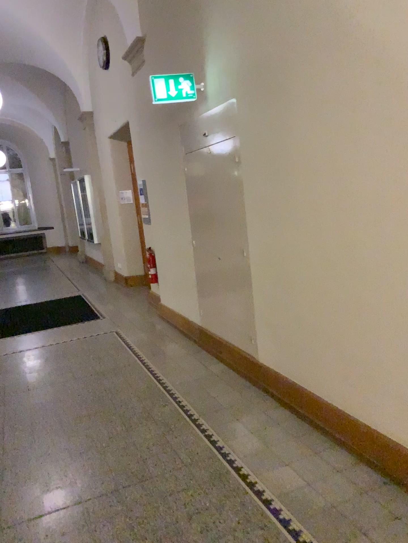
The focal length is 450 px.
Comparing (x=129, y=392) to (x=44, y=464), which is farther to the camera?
(x=129, y=392)

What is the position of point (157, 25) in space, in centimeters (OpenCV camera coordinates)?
(-46, -241, 453)

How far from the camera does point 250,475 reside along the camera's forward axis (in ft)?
8.15

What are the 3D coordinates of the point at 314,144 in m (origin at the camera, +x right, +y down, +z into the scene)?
(0.62, -0.67, 2.50)

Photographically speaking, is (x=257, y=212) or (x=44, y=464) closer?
(x=44, y=464)

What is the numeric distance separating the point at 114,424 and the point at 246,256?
5.12 feet

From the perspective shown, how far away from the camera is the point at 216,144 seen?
12.0 ft

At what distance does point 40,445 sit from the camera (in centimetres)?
302

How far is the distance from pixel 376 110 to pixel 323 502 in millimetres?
1885

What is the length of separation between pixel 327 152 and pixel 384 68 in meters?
0.53

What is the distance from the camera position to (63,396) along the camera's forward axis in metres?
3.77

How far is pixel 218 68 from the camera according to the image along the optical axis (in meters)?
3.41

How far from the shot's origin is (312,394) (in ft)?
9.57

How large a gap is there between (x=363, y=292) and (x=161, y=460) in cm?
154

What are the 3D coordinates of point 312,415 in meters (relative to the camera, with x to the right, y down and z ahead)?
(0.70, 0.97, 2.90)

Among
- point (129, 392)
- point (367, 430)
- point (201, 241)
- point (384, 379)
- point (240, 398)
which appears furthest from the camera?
point (201, 241)

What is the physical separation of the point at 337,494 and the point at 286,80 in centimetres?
227

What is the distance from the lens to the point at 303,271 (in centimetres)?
281

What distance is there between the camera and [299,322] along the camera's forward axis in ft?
9.67

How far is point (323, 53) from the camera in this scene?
2.32 meters

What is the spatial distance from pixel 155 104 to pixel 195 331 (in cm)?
228

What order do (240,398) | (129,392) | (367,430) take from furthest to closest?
(129,392) > (240,398) > (367,430)

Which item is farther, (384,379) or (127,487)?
(127,487)
